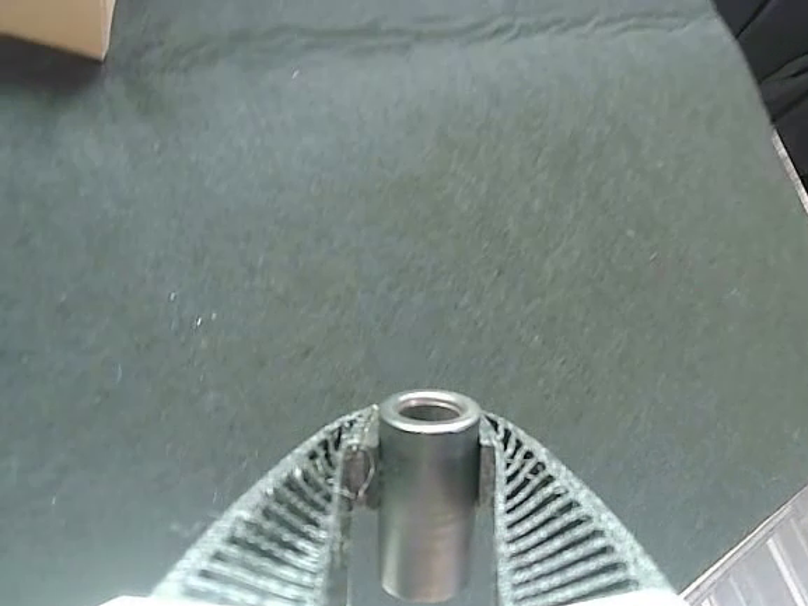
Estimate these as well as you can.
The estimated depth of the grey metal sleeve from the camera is 0.123 m.
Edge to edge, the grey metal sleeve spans 0.020 m.
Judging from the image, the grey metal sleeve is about 0.043 m long.
